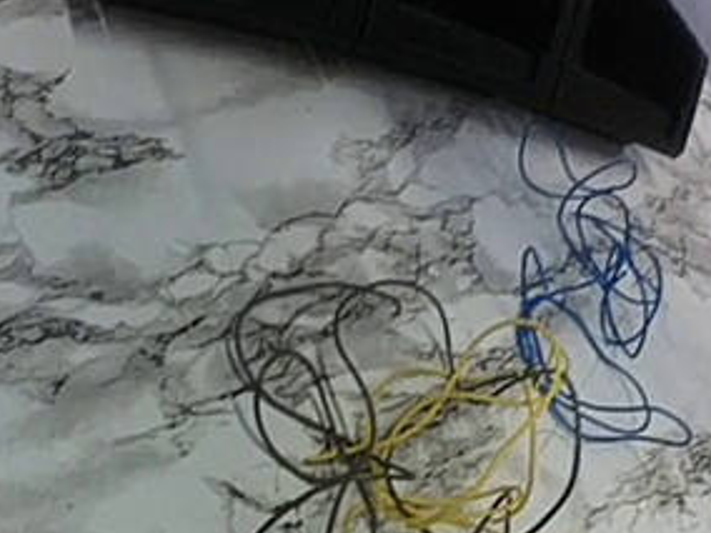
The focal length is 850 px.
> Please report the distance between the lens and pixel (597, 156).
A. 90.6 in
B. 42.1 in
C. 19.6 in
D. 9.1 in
C
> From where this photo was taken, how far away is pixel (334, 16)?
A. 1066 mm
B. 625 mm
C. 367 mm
C
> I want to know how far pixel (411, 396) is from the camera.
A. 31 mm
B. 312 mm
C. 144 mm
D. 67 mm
B
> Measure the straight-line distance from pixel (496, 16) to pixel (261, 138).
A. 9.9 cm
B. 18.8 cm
B
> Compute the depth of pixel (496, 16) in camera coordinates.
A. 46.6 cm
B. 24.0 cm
A
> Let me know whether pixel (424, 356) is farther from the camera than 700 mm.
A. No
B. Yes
A
